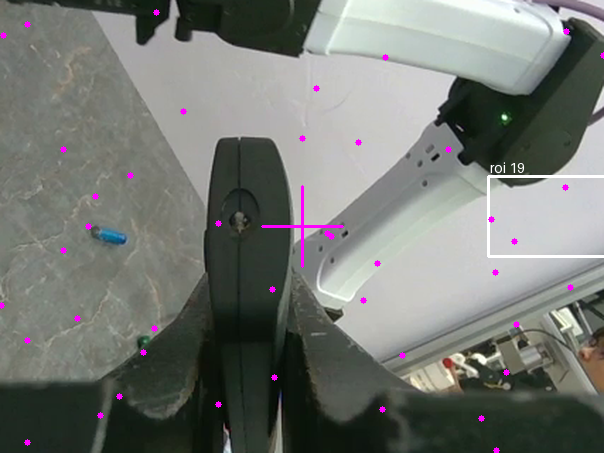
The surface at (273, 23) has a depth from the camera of 11.2 in.
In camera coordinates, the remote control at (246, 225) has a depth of 3.5 in.
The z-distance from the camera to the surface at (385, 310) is 35.3 in.
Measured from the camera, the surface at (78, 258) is 18.0 in away.
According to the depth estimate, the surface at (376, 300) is 35.3 in from the camera.
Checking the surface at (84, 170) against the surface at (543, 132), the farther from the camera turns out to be the surface at (84, 170).
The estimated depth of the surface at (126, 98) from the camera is 28.8 in.
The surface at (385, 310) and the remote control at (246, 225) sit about 32.8 in from each other.
